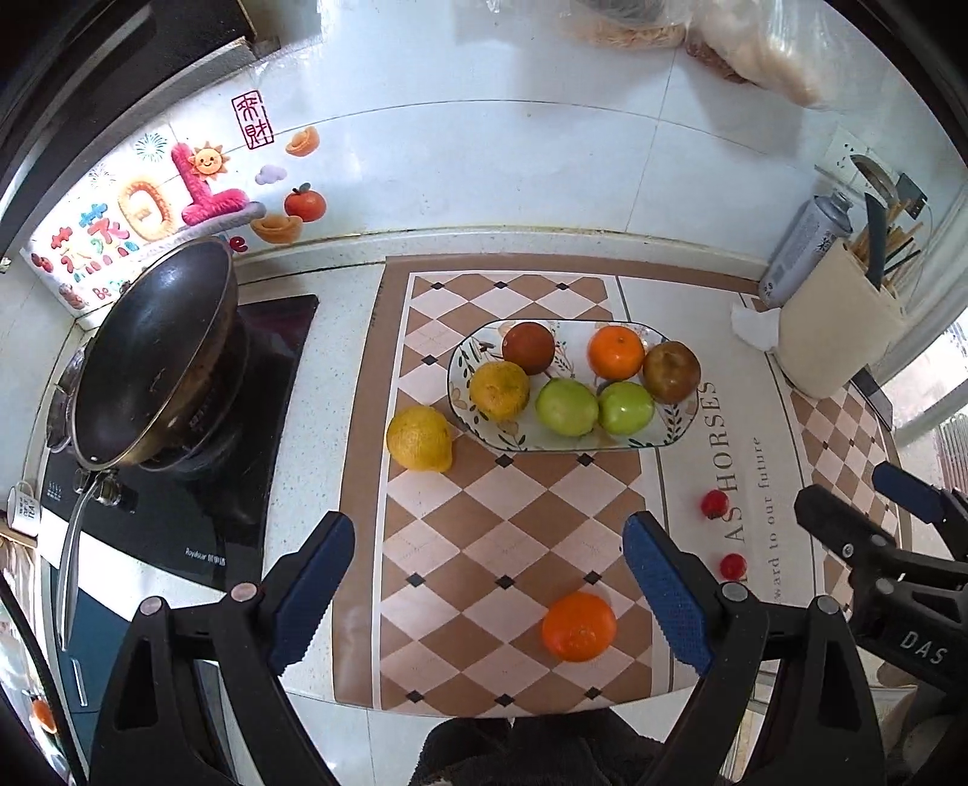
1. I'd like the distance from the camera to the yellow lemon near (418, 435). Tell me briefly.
Close to 324 millimeters.
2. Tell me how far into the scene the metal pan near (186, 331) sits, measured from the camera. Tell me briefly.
375 millimeters.
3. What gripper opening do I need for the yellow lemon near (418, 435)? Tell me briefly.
About 59 millimeters, judging by the image.
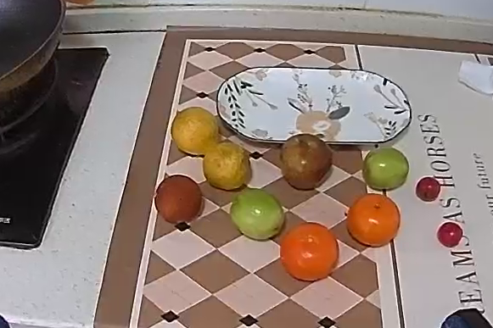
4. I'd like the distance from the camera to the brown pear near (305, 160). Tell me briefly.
Close to 628 millimeters.
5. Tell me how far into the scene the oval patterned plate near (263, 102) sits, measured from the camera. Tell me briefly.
762 millimeters.
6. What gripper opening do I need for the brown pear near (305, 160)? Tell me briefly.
About 65 millimeters, judging by the image.
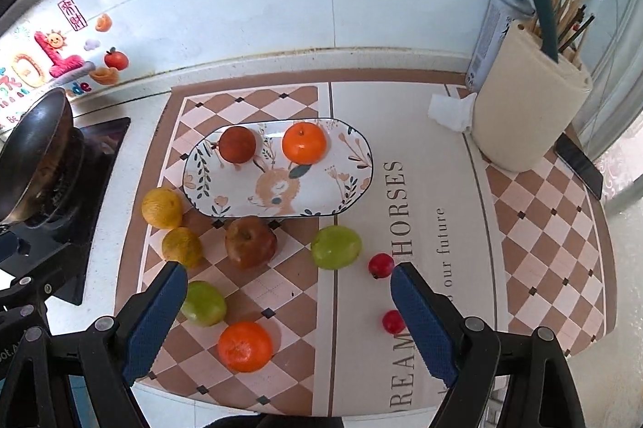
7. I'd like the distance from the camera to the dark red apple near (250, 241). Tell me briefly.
Close to 328 millimeters.
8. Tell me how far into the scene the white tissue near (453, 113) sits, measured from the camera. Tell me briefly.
415 millimeters.
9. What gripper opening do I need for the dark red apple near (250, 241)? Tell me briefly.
About 61 millimeters, judging by the image.
